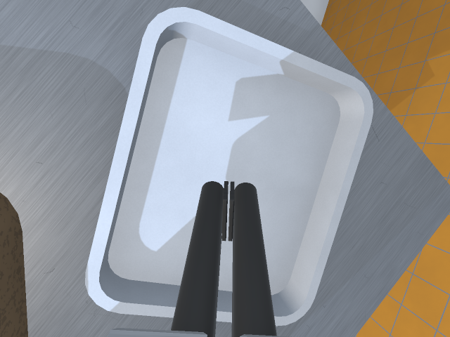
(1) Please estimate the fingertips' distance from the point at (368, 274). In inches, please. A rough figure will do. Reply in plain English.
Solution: Straight-line range from the fingertips to the point at (368, 274): 5 inches.
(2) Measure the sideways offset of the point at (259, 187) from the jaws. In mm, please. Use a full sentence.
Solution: The off-center distance of the point at (259, 187) from the gripper centerline is 18 millimetres to the right.
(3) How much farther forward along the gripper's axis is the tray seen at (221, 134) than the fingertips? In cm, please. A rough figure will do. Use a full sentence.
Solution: The approach-axis offset between the TCP and the tray seen at (221, 134) is 3 centimetres.
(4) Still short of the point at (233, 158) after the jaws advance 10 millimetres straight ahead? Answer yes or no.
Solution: yes
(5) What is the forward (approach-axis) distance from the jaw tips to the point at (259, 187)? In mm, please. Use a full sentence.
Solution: The approach depth from the fingertips to the point at (259, 187) is about 27 millimetres.
